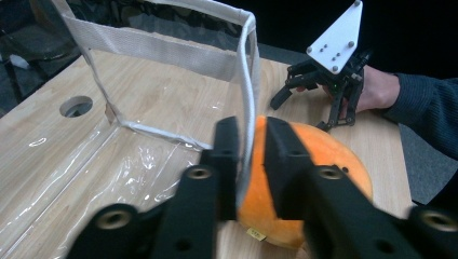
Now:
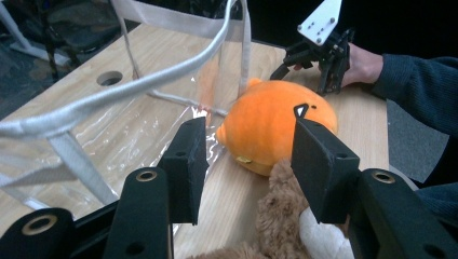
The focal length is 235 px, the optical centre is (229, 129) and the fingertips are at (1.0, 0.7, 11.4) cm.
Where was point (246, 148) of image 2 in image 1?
[260, 221]
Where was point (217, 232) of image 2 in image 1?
out of view
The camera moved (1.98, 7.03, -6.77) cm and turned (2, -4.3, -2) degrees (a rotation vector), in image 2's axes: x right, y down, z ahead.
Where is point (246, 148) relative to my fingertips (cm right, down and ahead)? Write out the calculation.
Same point in image 1: (260, 221)
Lens distortion: small
Corrected for the turn = (260, 221) rotated by (-2, 4.3, 2) degrees = (275, 233)
Disparity in y = 233 − 148 = 85 px
Pixels from centre = 233 − 129 = 104 px
Depth = (focal length × move down − pixels from centre × move ahead) / disparity = (235 × 7.03 − 104 × (-6.77)) / 85 = (1652.05 − (-704.08)) / 85 = 2356.13 / 85 = 27.7 cm
Right of the camera = (x − centre x) × depth / focal length = (246 − 229) × 27.7 / 235 = 2.0 cm
Down from the camera = (y − centre y) × depth / focal length = (148 − 129) × 27.7 / 235 = 2.2 cm
From the fingertips = (right, down, depth) − fingertips = (2.0, 2.2, 27.7) − (1.0, 0.7, 11.4) = (1.0, 1.5, 16.3) cm
Would closing now pinch that exact spot? no
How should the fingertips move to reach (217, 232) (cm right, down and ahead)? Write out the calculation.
Same point in image 1: out of view, so can't triangulate
Depth by eye ≈ 27.9 cm
Right of the camera = (x − centre x) × depth / focal length = (217 − 229) × 27.9 / 235 = -1.4 cm
Down from the camera = (y − centre y) × depth / focal length = (232 − 129) × 27.9 / 235 = 12.2 cm
From the fingertips = (right, down, depth) − fingertips = (-1.4, 12.2, 27.9) − (1.0, 0.7, 11.4) = (-2.4, 11.5, 16.5) cm
Would closing now pinch that exact spot? no
